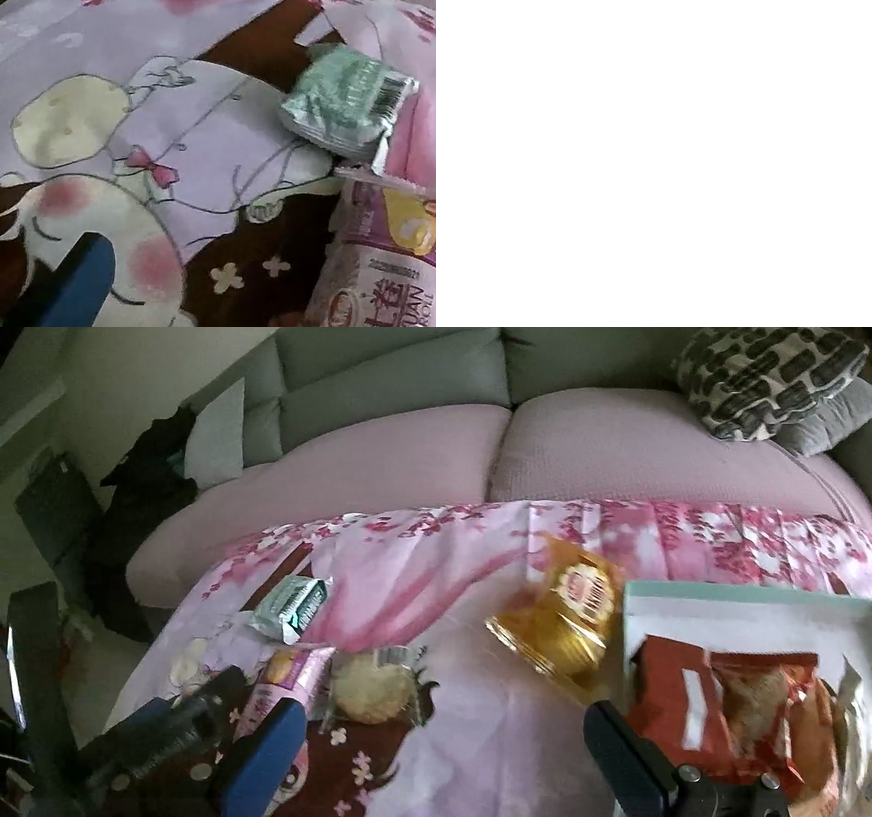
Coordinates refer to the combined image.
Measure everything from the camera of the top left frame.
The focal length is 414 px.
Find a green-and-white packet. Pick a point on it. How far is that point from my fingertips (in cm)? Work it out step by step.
Where the fingertips would meet: at (273, 229), depth ≈ 13.1 cm
Green-and-white packet: at (343, 103), depth ≈ 18.9 cm
Ahead = object depth - fingertip depth = 18.9 - 13.1 = 5.8 cm
Right of the fingertips ≈ 3.2 cm
Down from the fingertips ≈ -4.3 cm
Distance = √(ahead² + right² + down²) = √(5.8² + 3.2² + (-4.3)²) = 7.9 cm
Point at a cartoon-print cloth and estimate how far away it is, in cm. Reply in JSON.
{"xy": [73, 98], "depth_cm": 20.6}
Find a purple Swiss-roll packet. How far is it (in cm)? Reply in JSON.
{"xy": [378, 305], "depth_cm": 13.0}
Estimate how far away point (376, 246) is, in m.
0.146
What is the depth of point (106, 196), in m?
0.172
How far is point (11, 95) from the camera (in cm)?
20.3
